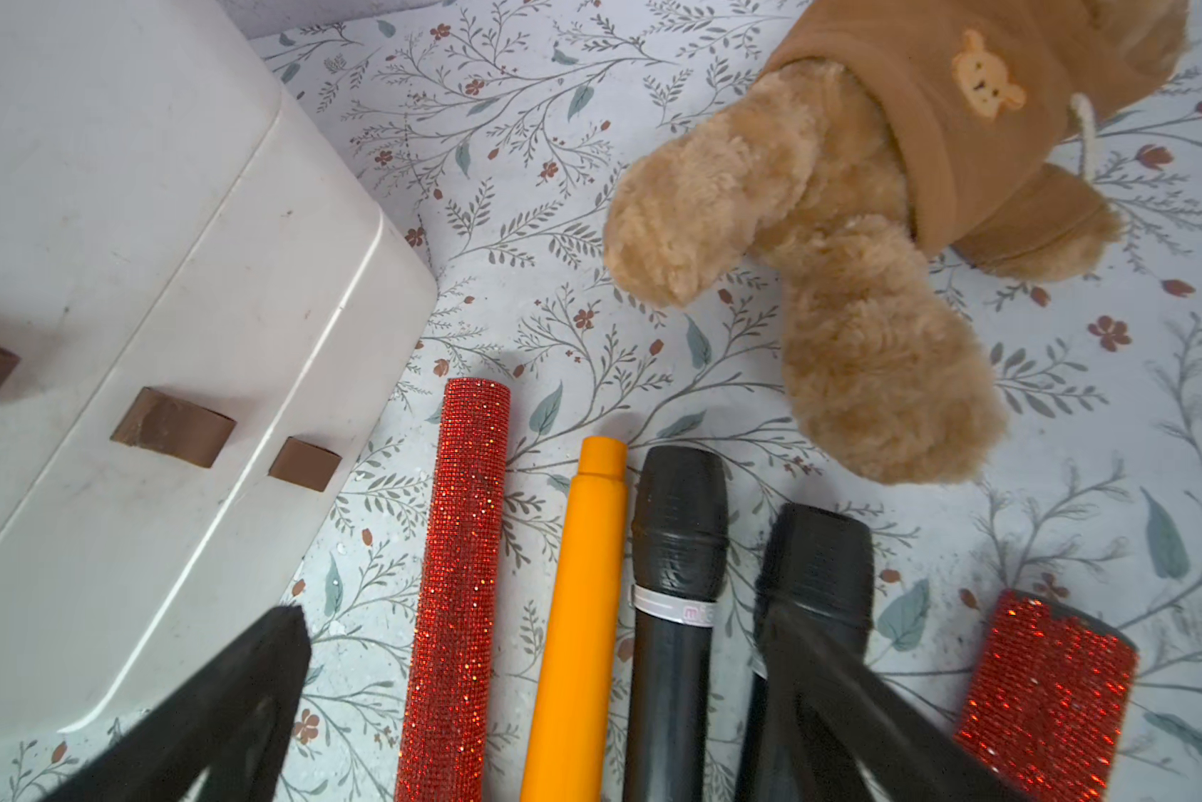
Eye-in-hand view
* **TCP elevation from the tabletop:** 17.2 centimetres
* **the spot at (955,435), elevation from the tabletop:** 8.8 centimetres
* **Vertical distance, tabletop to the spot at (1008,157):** 6.3 centimetres
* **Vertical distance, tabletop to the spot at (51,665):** 11.5 centimetres
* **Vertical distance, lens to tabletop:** 27.7 centimetres
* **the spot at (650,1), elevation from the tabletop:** 0.0 centimetres
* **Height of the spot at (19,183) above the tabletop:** 20.2 centimetres
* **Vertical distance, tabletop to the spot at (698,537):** 4.3 centimetres
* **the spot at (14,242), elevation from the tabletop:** 19.5 centimetres
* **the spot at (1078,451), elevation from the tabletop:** 0.0 centimetres
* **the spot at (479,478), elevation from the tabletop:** 3.4 centimetres
